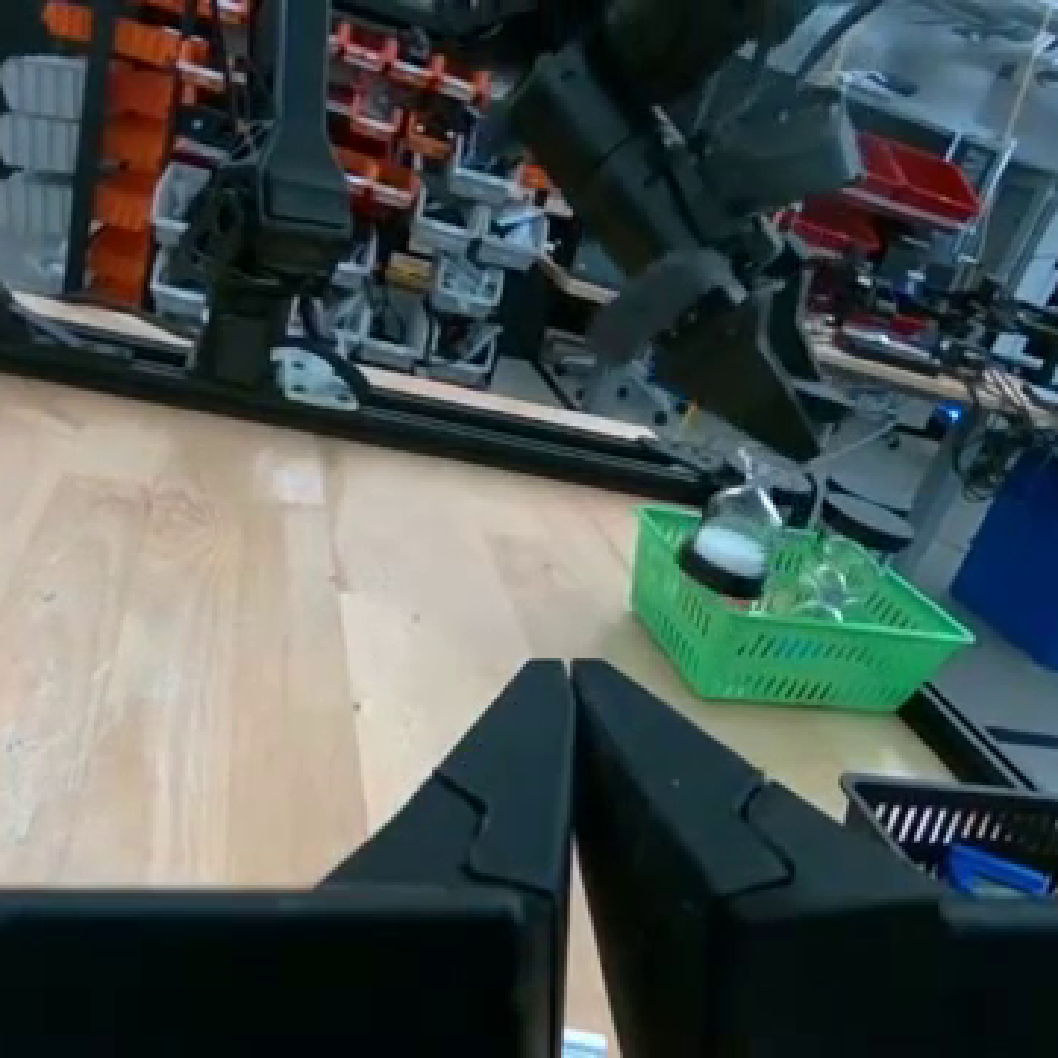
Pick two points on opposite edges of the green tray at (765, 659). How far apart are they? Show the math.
True size ≈ 15.9 cm
Opposite edges: (632, 585), (934, 673)
Apparent size = √((934 − 632)² + (673 − 585)²) = 315 px
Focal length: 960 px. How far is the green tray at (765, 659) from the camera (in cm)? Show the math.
Depth = focal length × true size / apparent size = 960 × 15.9 / 315 = 48.5 cm
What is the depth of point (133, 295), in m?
2.379
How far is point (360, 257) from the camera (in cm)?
220.3
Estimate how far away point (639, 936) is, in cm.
7.7
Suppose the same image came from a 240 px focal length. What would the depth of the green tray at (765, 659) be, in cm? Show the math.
Depth = focal length × true size / apparent size = 240 × 15.9 / 315 = 12.1 cm
